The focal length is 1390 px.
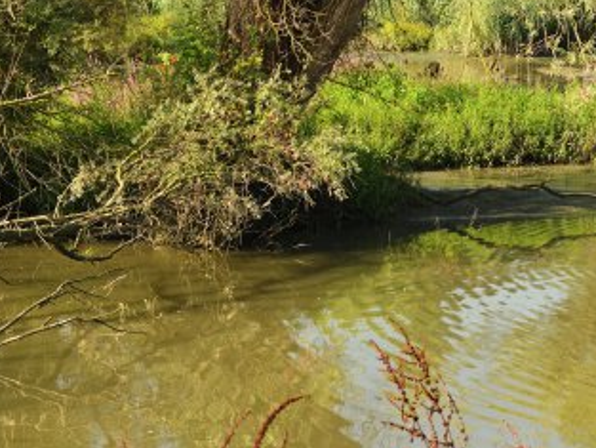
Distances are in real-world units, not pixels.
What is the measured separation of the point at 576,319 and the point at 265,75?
389 centimetres

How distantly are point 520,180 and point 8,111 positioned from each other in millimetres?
6368

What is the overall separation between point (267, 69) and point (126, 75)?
1424 mm

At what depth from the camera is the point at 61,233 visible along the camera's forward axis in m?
10.9

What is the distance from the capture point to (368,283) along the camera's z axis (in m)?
10.9

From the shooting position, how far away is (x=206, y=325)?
9.68 meters

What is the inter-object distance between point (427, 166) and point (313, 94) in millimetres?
3904

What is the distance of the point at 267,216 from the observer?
40.2 feet

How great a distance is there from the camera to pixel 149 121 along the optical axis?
11.0m

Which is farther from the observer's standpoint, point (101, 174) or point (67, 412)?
point (101, 174)

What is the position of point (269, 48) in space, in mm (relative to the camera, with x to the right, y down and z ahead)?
(-238, -1510, 12092)

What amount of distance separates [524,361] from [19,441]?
306cm

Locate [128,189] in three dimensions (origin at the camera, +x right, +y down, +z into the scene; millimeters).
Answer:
(-1372, -277, 11552)

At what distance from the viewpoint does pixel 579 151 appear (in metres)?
16.7

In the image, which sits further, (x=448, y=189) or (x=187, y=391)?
(x=448, y=189)

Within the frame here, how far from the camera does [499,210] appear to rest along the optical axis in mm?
14053

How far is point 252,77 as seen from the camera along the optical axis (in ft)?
38.1

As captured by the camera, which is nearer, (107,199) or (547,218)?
(107,199)

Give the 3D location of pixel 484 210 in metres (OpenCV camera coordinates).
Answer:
(1.90, -0.14, 14.05)

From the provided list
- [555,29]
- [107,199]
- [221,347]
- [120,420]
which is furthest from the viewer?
[555,29]

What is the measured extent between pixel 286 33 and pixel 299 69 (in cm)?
47

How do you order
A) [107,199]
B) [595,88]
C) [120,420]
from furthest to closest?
[595,88] → [107,199] → [120,420]

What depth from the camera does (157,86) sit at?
1171cm
